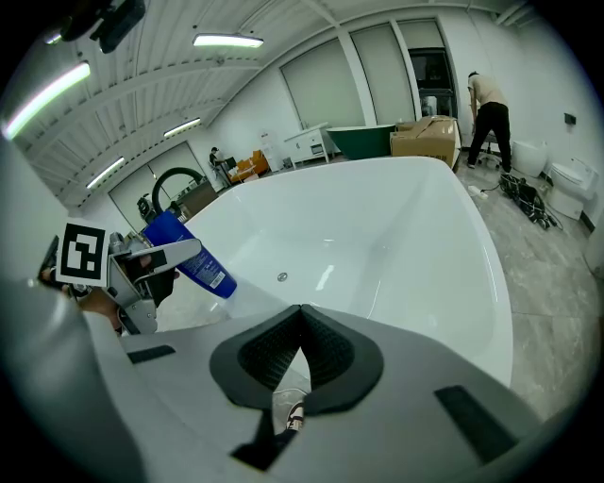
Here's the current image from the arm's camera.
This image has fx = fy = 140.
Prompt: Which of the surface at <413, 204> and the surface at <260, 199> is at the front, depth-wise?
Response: the surface at <413, 204>

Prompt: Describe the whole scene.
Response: A gripper with dark fingertips points toward a large white bathtub, while a second gripper with a black-and-white square marker holds a blue container on the left. Behind the tub are a cardboard box, a green tub and a person bending over near a toilet. The room has white walls, a grey tiled floor and long ceiling lights.

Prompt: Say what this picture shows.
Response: A wide-angle view from a gripper shows a white bathtub, a blue container held by another gripper, and a room with bathroom fixtures behind.

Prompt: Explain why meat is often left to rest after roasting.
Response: Resting lets the juices settle back through the meat, so less runs out when it is carved.

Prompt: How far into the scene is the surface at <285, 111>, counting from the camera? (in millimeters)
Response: around 2833 millimetres

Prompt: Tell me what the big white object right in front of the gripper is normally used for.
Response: Bathing

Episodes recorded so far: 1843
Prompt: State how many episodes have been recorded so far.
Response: 1843 episodes

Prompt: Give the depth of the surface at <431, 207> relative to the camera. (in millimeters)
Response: around 393 millimetres

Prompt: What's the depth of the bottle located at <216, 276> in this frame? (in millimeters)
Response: around 224 millimetres

